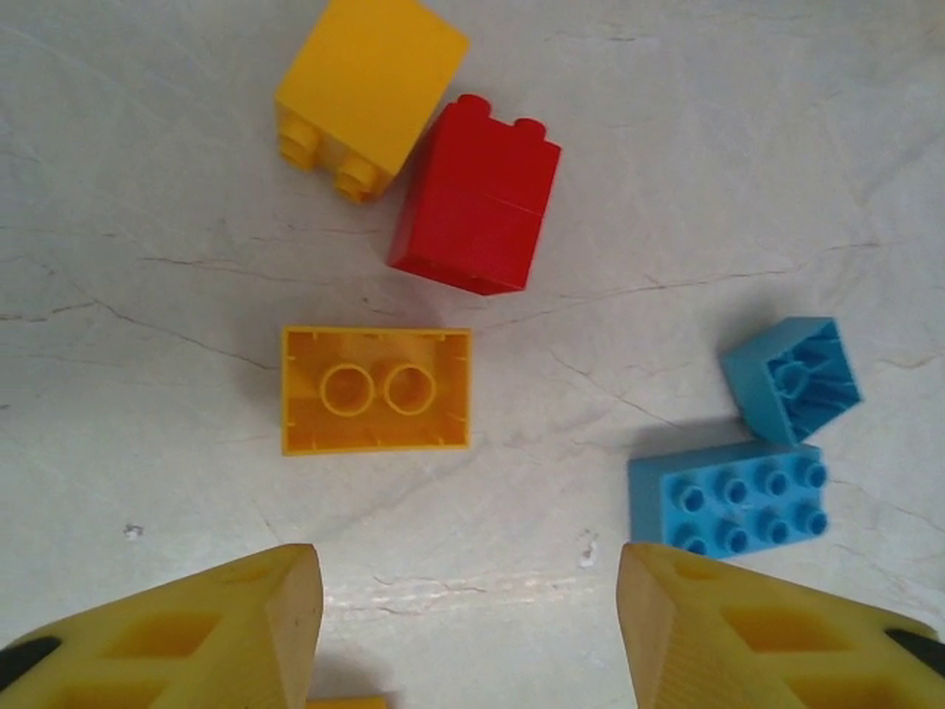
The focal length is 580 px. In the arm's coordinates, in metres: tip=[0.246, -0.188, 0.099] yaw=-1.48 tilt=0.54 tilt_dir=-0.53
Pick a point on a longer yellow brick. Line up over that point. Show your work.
Longer yellow brick: at (377, 387)
Spot straight below the gripper: (376, 471)
Offset right in the picture ≈ -0.004 m
Offset up in the picture ≈ 0.026 m
Picture right, in the arm's axes = (cos(yaw), sin(yaw)) = (cos(-1.48), sin(-1.48)) = (0.091, -0.996)
Picture up, in the arm's axes = (-sin(yaw), cos(yaw)) = (0.996, 0.091)
Move = offset right * picture right + offset up * picture up = -0.004 * (0.091, -0.996) + 0.026 * (0.996, 0.091) = (0.026, 0.006) m
Target = tip + move = (0.246, -0.188) + (0.026, 0.006) = (0.272, -0.182) m
Length of the move = sqrt(0.026^2 + 0.006^2) = 0.027 m
Lined up before the move (within 0.02 m)? 0.027 >= 0.02, so no
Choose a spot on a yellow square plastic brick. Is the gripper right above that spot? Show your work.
Yellow square plastic brick: at (371, 89)
Spot straight below the gripper: (376, 471)
Offset right in the picture ≈ -0.006 m
Offset up in the picture ≈ 0.096 m
Picture right, in the arm's axes = (cos(yaw), sin(yaw)) = (cos(-1.48), sin(-1.48)) = (0.091, -0.996)
Picture up, in the arm's axes = (-sin(yaw), cos(yaw)) = (0.996, 0.091)
Move = offset right * picture right + offset up * picture up = -0.006 * (0.091, -0.996) + 0.096 * (0.996, 0.091) = (0.095, 0.015) m
Target = tip + move = (0.246, -0.188) + (0.095, 0.015) = (0.341, -0.173) m
Length of the move = sqrt(0.095^2 + 0.015^2) = 0.096 m
Lined up (within 0.02 m)? 0.096 >= 0.02, so no
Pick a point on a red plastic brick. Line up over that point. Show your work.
Red plastic brick: at (480, 197)
Spot straight below the gripper: (376, 471)
Offset right in the picture ≈ 0.020 m
Offset up in the picture ≈ 0.073 m
Picture right, in the arm's axes = (cos(yaw), sin(yaw)) = (cos(-1.48), sin(-1.48)) = (0.091, -0.996)
Picture up, in the arm's axes = (-sin(yaw), cos(yaw)) = (0.996, 0.091)
Move = offset right * picture right + offset up * picture up = 0.020 * (0.091, -0.996) + 0.073 * (0.996, 0.091) = (0.075, -0.013) m
Target = tip + move = (0.246, -0.188) + (0.075, -0.013) = (0.321, -0.201) m
Length of the move = sqrt(0.075^2 + (-0.013)^2) = 0.076 m
Lined up before the move (within 0.02 m)? 0.076 >= 0.02, so no
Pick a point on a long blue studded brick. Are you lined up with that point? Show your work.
Long blue studded brick: at (727, 498)
Spot straight below the gripper: (376, 471)
Offset right in the picture ≈ 0.103 m
Offset up in the picture ≈ -0.011 m
Picture right, in the arm's axes = (cos(yaw), sin(yaw)) = (cos(-1.48), sin(-1.48)) = (0.091, -0.996)
Picture up, in the arm's axes = (-sin(yaw), cos(yaw)) = (0.996, 0.091)
Move = offset right * picture right + offset up * picture up = 0.103 * (0.091, -0.996) + (-0.011) * (0.996, 0.091) = (-0.002, -0.104) m
Target = tip + move = (0.246, -0.188) + (-0.002, -0.104) = (0.244, -0.292) m
Length of the move = sqrt((-0.002)^2 + (-0.104)^2) = 0.104 m
Lined up (within 0.02 m)? 0.104 >= 0.02, so no
